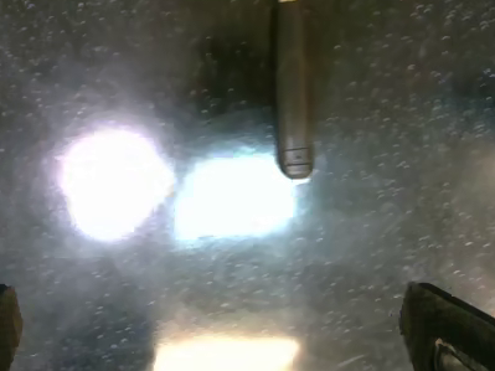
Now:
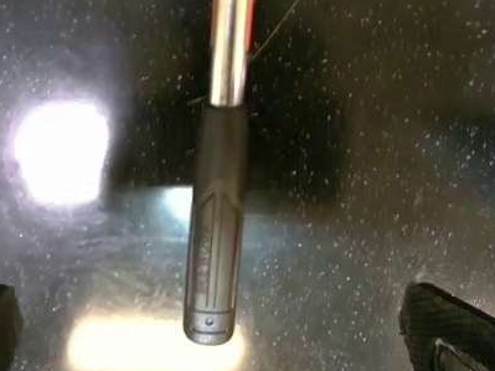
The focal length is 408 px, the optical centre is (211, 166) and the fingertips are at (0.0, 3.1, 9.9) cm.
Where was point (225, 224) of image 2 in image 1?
[300, 81]
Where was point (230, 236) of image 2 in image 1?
[303, 92]
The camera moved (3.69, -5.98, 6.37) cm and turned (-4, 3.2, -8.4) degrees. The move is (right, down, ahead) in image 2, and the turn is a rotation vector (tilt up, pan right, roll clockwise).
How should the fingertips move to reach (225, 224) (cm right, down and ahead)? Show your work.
Same point in image 1: (300, 81)
Lens distortion: small
Without the rotation = (300, 81) rotated by (4, -3.2, 8.4) degrees = (291, 64)
Parallax in y = 64 − 224 = -160 px
Pixels from centre = 64 − 166 = -102 px
Depth = (focal length × move down − pixels from centre × move ahead) ÷ parallax = (408 × (-5.98) − (-102) × 6.37) ÷ (-160) = (-2439.84 − (-649.74)) ÷ (-160) = -1790.1 ÷ (-160) = 11.2 cm
Right of the camera = (x − centre x) × depth ÷ focal length = (225 − 211) × 11.2 ÷ 408 = 0.4 cm
Down from the camera = (y − centre y) × depth ÷ focal length = (224 − 166) × 11.2 ÷ 408 = 1.6 cm
From the fingertips = (right, down, depth) − fingertips = (0.4, 1.6, 11.2) − (0.0, 3.1, 9.9) = (0.4, -1.5, 1.3) cm
Would closing now pinch that exact spot? no
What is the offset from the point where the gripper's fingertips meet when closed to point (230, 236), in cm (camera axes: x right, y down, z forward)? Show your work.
Same point in image 1: (303, 92)
Lens distortion: small
Without the rotation = (303, 92) rotated by (4, -3.2, 8.4) degrees = (292, 76)
Parallax in y = 76 − 236 = -160 px
Pixels from centre = 76 − 166 = -90 px
Depth = (focal length × move down − pixels from centre × move ahead) ÷ parallax = (408 × (-5.98) − (-90) × 6.37) ÷ (-160) = (-2439.84 − (-573.3)) ÷ (-160) = -1866.54 ÷ (-160) = 11.7 cm
Right of the camera = (x − centre x) × depth ÷ focal length = (230 − 211) × 11.7 ÷ 408 = 0.5 cm
Down from the camera = (y − centre y) × depth ÷ focal length = (236 − 166) × 11.7 ÷ 408 = 2.0 cm
From the fingertips = (right, down, depth) − fingertips = (0.5, 2.0, 11.7) − (0.0, 3.1, 9.9) = (0.5, -1.1, 1.8) cm
Would closing now pinch that exact spot? no
